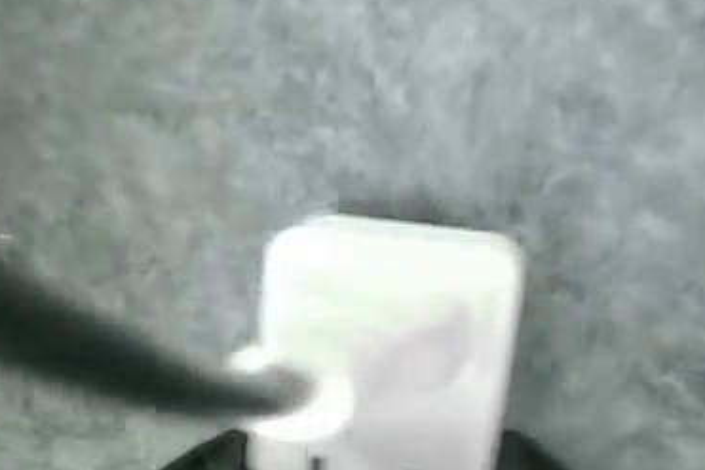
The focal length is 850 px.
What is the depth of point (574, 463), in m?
0.126
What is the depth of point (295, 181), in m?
0.118
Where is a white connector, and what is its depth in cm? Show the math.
Position in the image: (400, 313)
Endpoints: (282, 417), (496, 448)
Size in the image = √((496 - 282)² + (448 - 417)²) = 216 px
True size ≈ 2.7 cm
Distance from the camera = focal length · true size / size in the image = 850 · 2.7 / 216 = 10.6 cm
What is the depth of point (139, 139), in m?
0.117
